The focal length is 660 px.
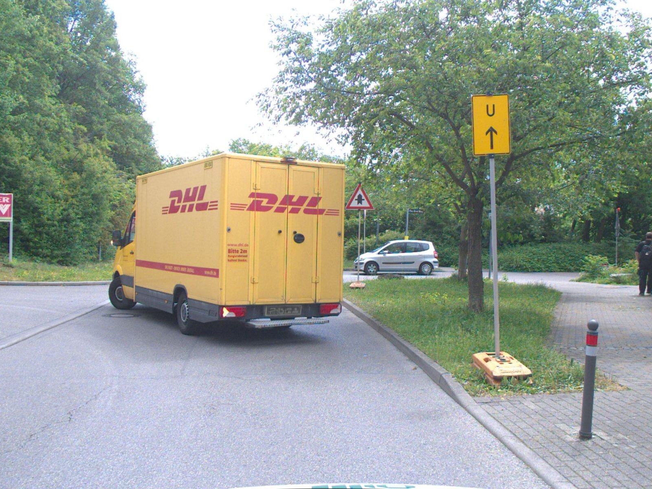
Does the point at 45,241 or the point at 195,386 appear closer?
the point at 195,386

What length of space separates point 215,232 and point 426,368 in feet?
11.6

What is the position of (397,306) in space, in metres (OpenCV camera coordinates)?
(1.50, 1.24, 13.86)

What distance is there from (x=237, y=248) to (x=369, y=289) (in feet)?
31.3

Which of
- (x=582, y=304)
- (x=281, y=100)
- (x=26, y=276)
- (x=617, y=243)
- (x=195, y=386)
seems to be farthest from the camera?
(x=617, y=243)

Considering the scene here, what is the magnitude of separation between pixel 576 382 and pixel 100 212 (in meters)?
20.5

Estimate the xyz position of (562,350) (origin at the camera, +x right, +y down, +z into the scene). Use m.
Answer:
(3.13, 1.34, 8.72)

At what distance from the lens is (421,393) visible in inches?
268

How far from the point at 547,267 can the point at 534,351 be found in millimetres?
25574

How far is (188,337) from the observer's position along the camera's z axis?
10.4 meters

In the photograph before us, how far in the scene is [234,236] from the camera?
363 inches

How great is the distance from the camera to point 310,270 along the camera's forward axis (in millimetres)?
9886

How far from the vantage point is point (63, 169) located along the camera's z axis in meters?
23.6

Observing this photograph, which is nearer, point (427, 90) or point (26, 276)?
point (427, 90)

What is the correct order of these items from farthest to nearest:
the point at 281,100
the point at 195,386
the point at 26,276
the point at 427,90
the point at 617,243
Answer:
the point at 617,243
the point at 26,276
the point at 281,100
the point at 427,90
the point at 195,386

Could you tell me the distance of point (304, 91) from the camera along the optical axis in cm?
1428

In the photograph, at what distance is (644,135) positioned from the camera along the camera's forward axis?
10553mm

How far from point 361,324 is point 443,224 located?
2487cm

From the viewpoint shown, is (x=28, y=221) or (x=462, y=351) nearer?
(x=462, y=351)

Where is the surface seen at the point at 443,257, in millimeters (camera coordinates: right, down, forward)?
(6258, 672, 34997)

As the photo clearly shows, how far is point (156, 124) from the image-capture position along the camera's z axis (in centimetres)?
3697

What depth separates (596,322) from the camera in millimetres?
12009

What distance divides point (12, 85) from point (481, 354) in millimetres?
20308
